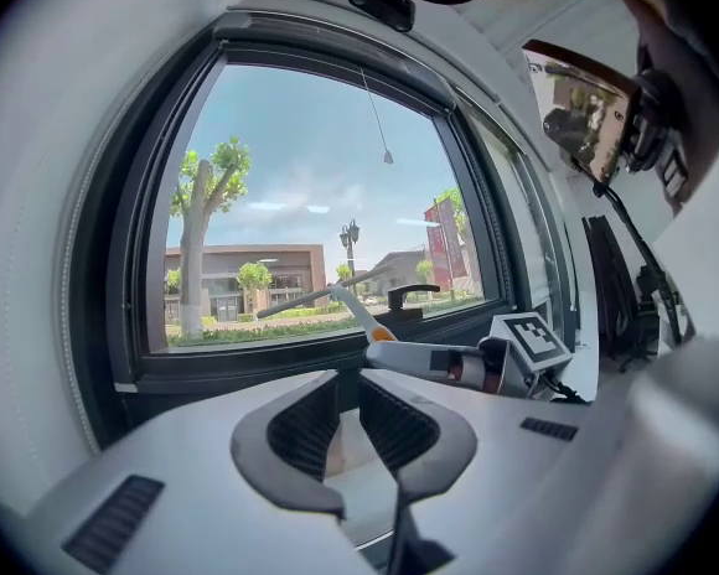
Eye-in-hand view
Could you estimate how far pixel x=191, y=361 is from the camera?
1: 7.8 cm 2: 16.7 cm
2: 16.7 cm
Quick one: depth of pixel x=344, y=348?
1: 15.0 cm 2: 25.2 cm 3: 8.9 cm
2: 25.2 cm
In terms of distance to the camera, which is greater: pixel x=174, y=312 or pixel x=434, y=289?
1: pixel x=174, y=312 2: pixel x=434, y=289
2: pixel x=434, y=289
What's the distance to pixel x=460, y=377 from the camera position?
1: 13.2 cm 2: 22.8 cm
1: 13.2 cm
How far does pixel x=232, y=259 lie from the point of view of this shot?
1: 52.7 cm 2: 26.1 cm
2: 26.1 cm
